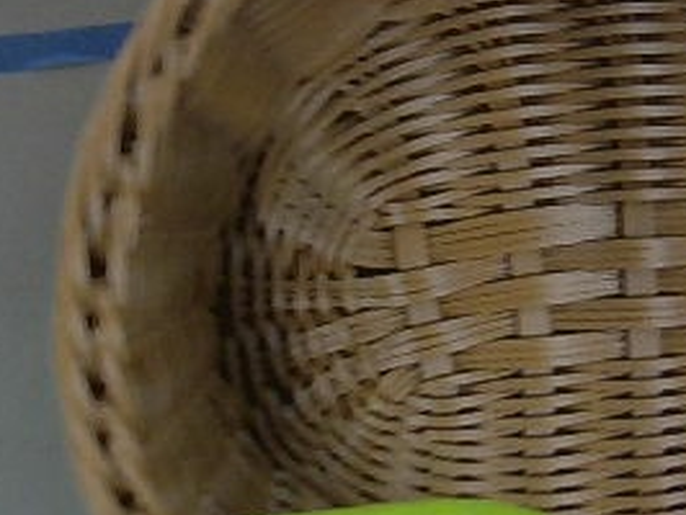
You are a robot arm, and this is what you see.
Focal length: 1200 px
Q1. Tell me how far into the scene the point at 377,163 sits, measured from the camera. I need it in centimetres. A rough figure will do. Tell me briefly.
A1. In camera coordinates, the point at 377,163 has a depth of 33 cm.

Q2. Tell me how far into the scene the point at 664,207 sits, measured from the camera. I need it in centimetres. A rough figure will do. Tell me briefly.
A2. In camera coordinates, the point at 664,207 has a depth of 34 cm.

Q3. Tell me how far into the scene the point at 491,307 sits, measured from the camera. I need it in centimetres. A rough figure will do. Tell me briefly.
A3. In camera coordinates, the point at 491,307 has a depth of 34 cm.

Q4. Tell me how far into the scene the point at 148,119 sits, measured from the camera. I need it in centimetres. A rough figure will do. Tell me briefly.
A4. In camera coordinates, the point at 148,119 has a depth of 26 cm.

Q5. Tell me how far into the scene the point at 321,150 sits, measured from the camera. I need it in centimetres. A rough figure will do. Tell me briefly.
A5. In camera coordinates, the point at 321,150 has a depth of 33 cm.

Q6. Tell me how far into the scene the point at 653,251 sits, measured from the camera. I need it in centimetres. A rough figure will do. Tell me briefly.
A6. In camera coordinates, the point at 653,251 has a depth of 34 cm.

